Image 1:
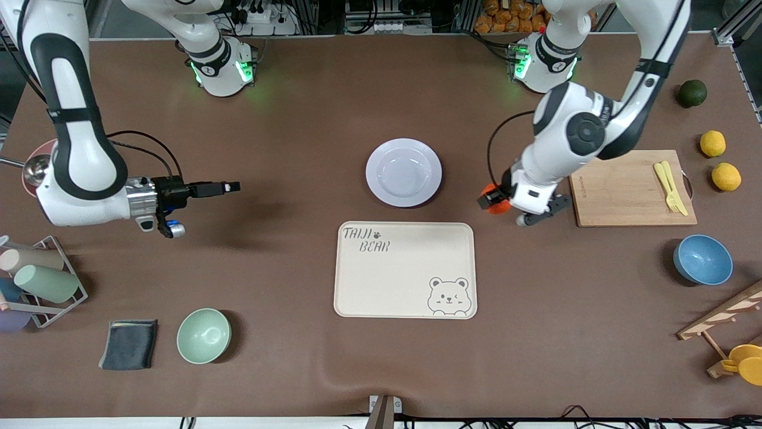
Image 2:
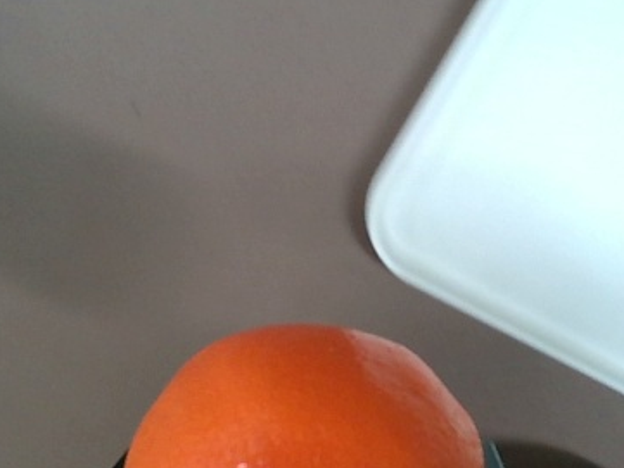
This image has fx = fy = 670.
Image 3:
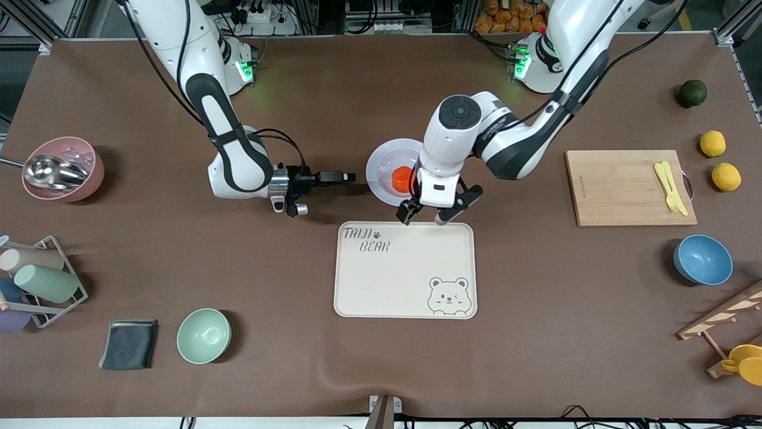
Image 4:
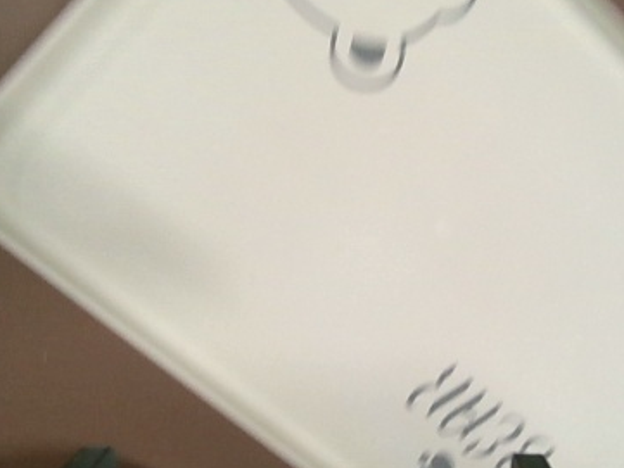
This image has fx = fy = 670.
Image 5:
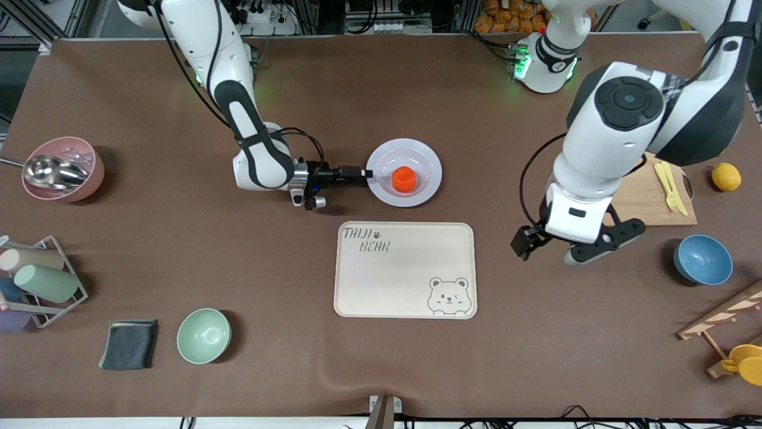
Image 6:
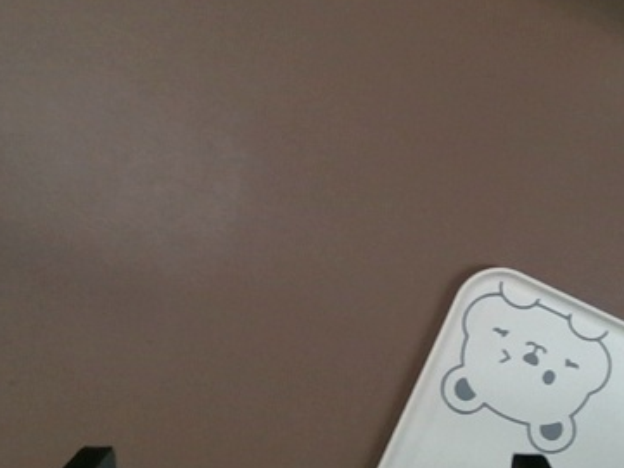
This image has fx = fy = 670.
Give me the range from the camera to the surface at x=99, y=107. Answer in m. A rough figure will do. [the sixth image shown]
Approx. 0.52 m.
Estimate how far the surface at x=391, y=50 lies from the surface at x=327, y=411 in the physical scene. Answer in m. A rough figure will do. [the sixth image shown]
Approx. 0.28 m.
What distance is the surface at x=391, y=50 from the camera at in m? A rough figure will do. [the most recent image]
Approx. 0.51 m.
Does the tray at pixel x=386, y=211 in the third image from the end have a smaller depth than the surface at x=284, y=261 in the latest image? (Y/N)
Y.
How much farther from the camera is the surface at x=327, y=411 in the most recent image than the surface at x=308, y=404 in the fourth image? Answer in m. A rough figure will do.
0.17 m.
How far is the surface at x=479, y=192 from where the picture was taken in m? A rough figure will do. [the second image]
Approx. 0.30 m.
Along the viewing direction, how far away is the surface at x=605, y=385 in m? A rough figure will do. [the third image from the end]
Approx. 0.34 m.
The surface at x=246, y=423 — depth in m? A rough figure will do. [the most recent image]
Approx. 0.49 m.
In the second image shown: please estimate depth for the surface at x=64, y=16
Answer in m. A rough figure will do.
Approx. 0.28 m.
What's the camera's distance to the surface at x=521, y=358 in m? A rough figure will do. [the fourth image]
Approx. 0.33 m.
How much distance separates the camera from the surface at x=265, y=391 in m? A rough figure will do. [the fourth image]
Approx. 0.32 m.
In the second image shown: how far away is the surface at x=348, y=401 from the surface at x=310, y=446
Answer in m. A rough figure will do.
Approx. 0.01 m.
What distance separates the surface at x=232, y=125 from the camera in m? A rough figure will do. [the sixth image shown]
Approx. 0.51 m.
